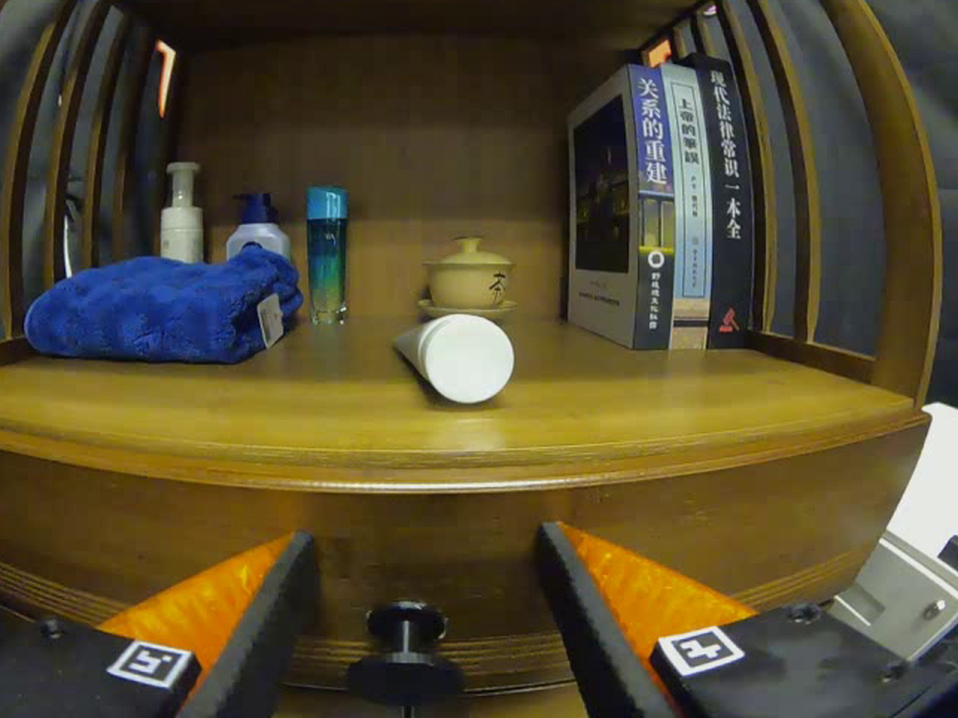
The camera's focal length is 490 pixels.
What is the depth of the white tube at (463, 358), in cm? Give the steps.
True size ≈ 4.1 cm
Opposite edges: (421, 381), (507, 335)
Size in pixels = sqrt((507 - 421)^2 + (381 - 335)^2) = 98 px
Distance from the camera = focal length * true size / size in pixels = 490 * 4.1 / 98 = 20.5 cm
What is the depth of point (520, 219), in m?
0.517
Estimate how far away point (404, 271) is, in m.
0.528
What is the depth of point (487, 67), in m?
0.482
